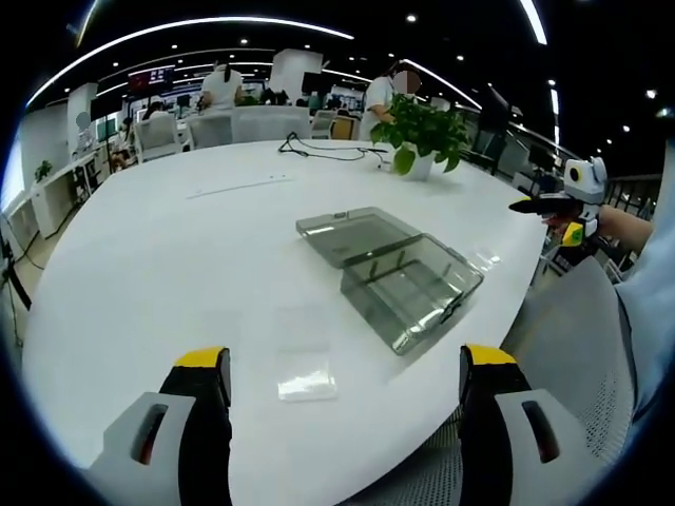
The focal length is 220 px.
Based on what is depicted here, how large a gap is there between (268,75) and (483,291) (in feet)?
21.134

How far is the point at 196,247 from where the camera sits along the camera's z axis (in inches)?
11.29

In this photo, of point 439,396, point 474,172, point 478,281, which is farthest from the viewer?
point 474,172

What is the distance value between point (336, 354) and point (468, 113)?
603.7cm

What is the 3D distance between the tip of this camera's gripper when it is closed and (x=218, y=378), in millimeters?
72

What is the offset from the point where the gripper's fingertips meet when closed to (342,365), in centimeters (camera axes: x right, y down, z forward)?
(-0.4, 4.8, 7.4)

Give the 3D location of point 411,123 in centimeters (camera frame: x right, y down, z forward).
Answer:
(22.2, -41.1, 60.8)

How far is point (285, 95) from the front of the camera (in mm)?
3135

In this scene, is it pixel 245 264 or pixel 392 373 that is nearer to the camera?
pixel 392 373

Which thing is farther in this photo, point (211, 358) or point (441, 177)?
point (441, 177)

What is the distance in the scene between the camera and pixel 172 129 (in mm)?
1213

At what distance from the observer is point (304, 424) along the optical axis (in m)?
0.138

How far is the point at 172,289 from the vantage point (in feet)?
0.710

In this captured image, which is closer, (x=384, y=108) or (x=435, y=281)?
(x=435, y=281)

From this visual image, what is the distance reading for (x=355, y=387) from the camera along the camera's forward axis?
0.568 feet

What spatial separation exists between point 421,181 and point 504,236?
35.3cm

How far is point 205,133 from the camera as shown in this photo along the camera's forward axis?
1313mm

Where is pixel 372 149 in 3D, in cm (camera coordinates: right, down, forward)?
(15.3, -52.6, 105.1)

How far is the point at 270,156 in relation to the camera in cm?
72.6

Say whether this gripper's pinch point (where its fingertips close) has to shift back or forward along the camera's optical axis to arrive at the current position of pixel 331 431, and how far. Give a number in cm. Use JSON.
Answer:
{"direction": "forward", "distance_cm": 2.1}

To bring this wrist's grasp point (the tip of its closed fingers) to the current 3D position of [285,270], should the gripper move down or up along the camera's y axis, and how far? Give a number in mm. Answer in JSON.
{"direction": "up", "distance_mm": 34}

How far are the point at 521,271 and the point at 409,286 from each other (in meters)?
0.311

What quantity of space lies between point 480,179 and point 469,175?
0.238 ft

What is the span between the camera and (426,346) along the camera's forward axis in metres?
0.216

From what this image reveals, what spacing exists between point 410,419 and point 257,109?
1313 mm

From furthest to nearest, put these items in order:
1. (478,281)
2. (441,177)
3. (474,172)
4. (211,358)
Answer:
(474,172), (441,177), (478,281), (211,358)

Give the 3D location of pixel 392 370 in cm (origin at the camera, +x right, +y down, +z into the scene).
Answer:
(4.9, 11.6, 19.1)
